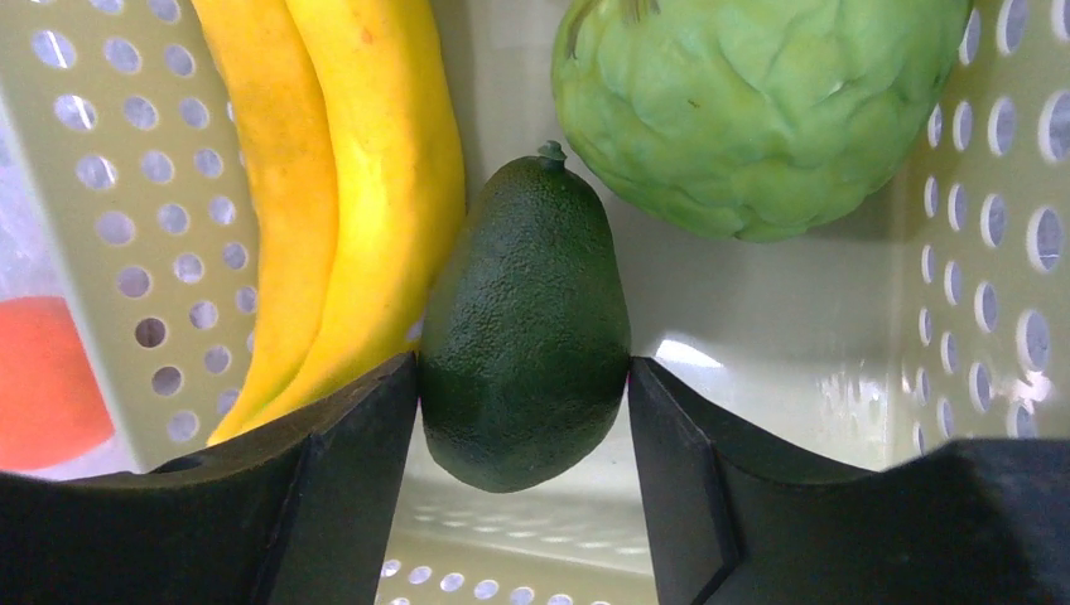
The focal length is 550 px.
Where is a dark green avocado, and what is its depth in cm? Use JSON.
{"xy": [524, 316], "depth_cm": 12.5}
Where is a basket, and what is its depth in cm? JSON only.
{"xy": [972, 252], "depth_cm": 9.8}
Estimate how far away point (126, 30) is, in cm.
14.7
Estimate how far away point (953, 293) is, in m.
0.11
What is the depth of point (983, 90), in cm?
9.1
